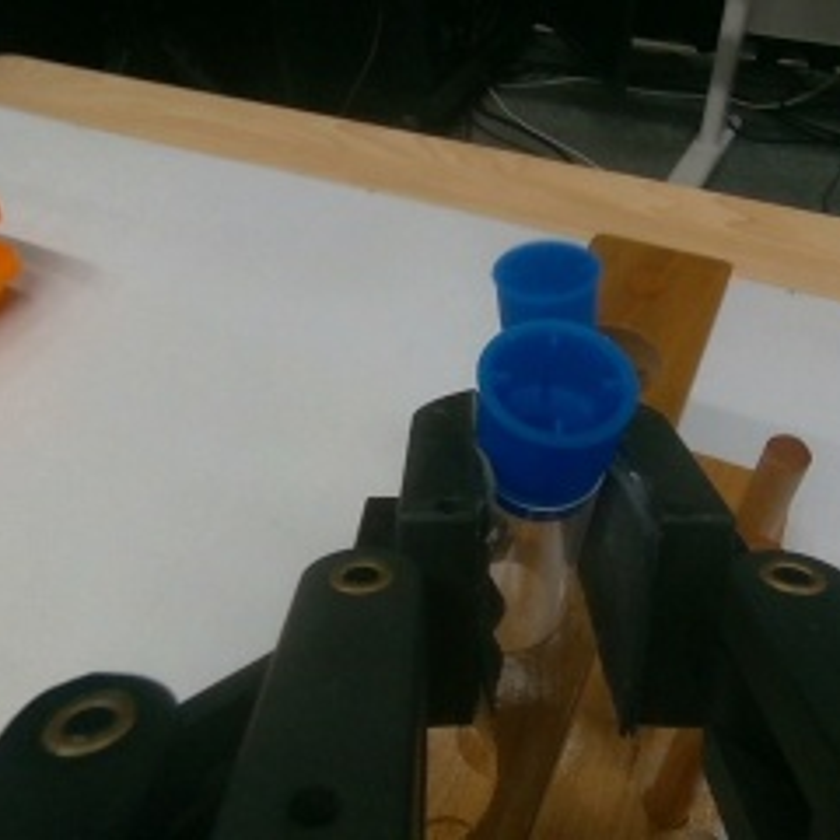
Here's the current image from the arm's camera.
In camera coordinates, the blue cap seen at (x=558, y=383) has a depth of 3.2 inches.
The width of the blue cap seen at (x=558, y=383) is 0.6 inches.
